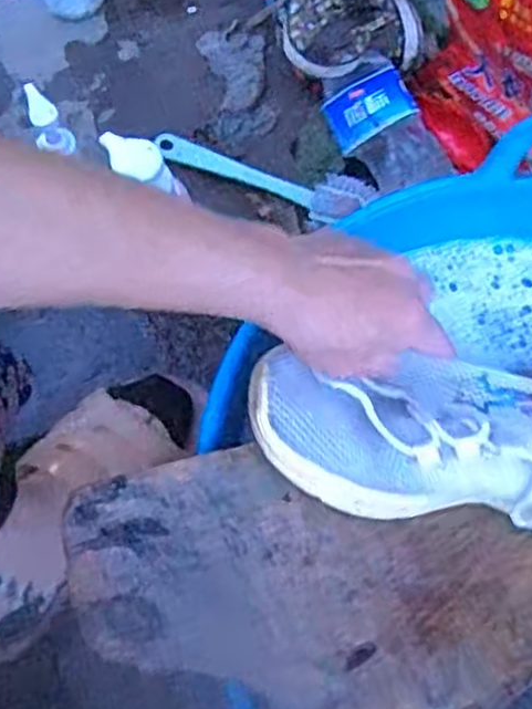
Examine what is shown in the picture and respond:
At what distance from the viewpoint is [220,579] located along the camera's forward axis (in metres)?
0.375

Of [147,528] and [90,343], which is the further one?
[90,343]

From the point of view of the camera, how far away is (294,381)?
0.392 metres

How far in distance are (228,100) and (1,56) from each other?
0.244 metres

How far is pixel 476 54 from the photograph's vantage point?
70.9 cm

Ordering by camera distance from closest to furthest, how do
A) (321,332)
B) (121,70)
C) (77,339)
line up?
(321,332), (77,339), (121,70)

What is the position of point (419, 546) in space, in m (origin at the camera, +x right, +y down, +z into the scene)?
(0.077, 0.094, 0.423)

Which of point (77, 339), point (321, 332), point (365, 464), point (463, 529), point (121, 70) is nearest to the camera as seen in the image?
point (321, 332)

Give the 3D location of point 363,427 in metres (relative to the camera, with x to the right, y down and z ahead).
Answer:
(0.046, 0.033, 0.390)

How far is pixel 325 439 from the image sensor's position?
388 millimetres

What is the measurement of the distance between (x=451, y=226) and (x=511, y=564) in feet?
0.670

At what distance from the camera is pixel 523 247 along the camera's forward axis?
53.5 cm

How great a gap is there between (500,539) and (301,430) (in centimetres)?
13.3

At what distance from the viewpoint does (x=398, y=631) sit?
1.301 feet

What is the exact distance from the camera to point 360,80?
0.642m

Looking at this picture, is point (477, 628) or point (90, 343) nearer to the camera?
point (477, 628)

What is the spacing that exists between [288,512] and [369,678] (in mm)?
77

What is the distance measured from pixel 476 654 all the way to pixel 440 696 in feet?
0.097

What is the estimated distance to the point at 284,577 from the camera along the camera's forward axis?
1.265 ft

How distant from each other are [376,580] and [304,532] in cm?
4.1

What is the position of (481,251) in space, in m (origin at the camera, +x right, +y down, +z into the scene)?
(0.147, -0.072, 0.534)

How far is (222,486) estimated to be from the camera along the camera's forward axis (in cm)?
39.5
